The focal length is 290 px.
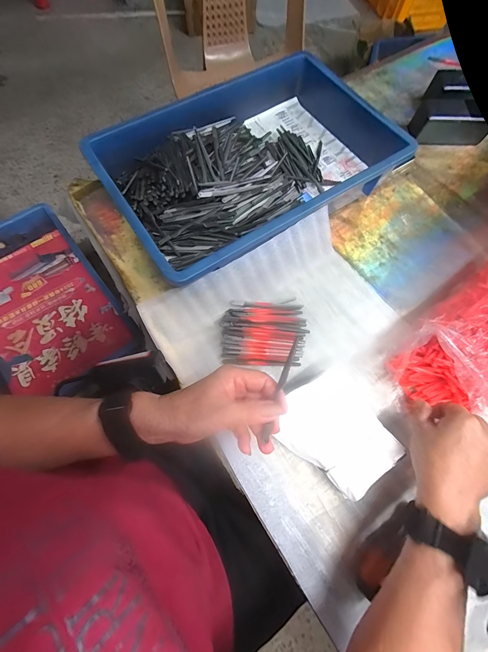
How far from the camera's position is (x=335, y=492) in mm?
335

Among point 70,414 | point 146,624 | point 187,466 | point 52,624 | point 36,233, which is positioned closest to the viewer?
point 52,624

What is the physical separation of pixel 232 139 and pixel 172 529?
521mm

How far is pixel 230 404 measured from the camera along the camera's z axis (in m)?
0.25

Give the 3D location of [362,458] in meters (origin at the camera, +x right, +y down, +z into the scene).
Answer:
(0.129, 0.144, 0.313)

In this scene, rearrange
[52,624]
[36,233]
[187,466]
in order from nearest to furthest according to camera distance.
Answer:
1. [52,624]
2. [187,466]
3. [36,233]

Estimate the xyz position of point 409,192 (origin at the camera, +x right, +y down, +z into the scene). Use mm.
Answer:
(287, -231, 498)

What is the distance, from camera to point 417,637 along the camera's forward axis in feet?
0.67

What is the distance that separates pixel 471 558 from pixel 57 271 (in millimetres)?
821

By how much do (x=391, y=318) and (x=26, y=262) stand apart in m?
0.79

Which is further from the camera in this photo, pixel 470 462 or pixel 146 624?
pixel 470 462

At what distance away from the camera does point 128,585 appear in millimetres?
195

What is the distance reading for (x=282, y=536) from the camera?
308mm

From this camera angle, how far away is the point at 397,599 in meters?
0.22

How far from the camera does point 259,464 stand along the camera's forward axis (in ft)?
1.10

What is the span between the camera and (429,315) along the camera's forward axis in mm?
365

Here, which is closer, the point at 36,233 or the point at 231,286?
the point at 231,286

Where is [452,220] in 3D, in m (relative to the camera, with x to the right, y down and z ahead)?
(0.351, -0.177, 0.484)

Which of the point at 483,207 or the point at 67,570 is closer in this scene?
the point at 67,570

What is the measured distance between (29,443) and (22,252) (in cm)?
63.2

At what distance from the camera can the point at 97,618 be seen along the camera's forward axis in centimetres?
17.1

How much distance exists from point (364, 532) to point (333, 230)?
0.41 meters

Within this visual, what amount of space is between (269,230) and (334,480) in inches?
12.00
